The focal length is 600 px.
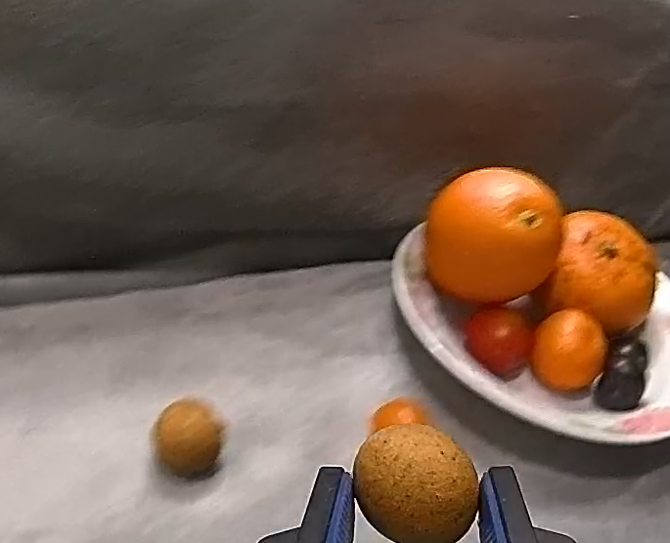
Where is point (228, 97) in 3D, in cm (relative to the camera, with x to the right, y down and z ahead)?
(-4.7, -7.5, 24.9)

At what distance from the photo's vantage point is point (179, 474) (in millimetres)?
205

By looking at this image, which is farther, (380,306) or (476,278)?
(380,306)

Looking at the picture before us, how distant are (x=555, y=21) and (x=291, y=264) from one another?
195 millimetres

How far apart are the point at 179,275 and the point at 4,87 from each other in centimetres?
13.4

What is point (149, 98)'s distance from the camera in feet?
0.777

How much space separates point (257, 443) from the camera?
0.751 feet

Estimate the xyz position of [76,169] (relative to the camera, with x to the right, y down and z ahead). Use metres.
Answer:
(-0.114, -0.046, 0.246)

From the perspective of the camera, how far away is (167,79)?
0.235 metres

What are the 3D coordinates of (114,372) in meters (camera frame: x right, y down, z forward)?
(-0.096, 0.042, 0.246)

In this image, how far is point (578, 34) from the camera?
297 millimetres

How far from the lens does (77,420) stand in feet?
0.730

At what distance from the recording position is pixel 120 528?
0.618 feet

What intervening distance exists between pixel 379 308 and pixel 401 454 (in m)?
0.195

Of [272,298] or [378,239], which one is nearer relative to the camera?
[272,298]

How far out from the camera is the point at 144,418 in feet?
0.753

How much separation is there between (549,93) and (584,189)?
88mm

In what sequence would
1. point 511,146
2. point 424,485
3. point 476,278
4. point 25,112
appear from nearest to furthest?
1. point 424,485
2. point 25,112
3. point 476,278
4. point 511,146

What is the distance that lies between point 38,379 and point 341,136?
17.6cm

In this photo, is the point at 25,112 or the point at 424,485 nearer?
the point at 424,485

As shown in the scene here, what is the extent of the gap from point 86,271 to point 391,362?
162 millimetres

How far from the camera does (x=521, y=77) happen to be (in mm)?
301

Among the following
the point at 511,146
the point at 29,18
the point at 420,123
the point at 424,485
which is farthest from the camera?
the point at 511,146
